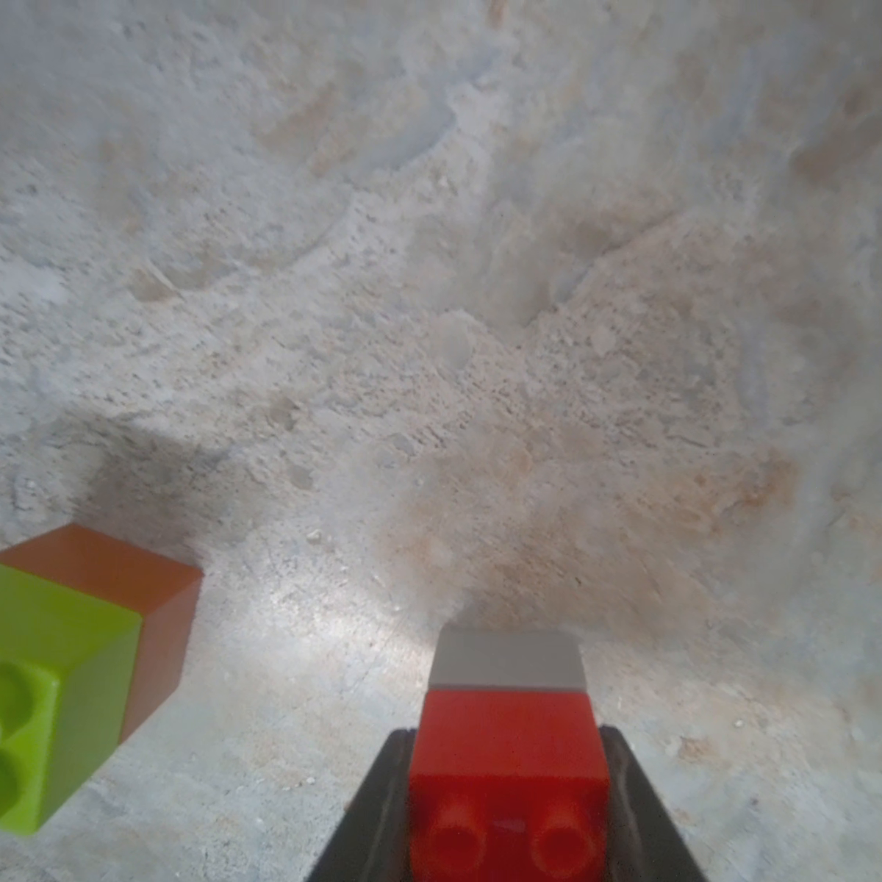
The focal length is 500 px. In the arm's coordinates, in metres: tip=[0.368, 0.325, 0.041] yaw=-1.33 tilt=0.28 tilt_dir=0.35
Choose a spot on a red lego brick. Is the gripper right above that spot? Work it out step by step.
Red lego brick: at (507, 762)
Where the gripper would land: (503, 750)
Error right in the picture ≈ 0.001 m
Error up in the picture ≈ 0.013 m (measured in the arm's xy plane; from this camera angle, the point appears below the landing spot)
Picture right, in the arm's axes = (cos(yaw), sin(yaw)) = (cos(-1.33), sin(-1.33)) = (0.238, -0.971)
Picture up, in the arm's axes = (-sin(yaw), cos(yaw)) = (0.971, 0.238)
Move = error right × picture right + error up × picture up = 0.001 × (0.238, -0.971) + 0.013 × (0.971, 0.238) = (0.013, 0.002) m
New position = tip + move = (0.368, 0.325) + (0.013, 0.002) = (0.381, 0.327) m
Length of the move = √(0.013² + 0.002²) = 0.013 m
Lined up (within 0.02 m)? 0.013 < 0.02, so yes
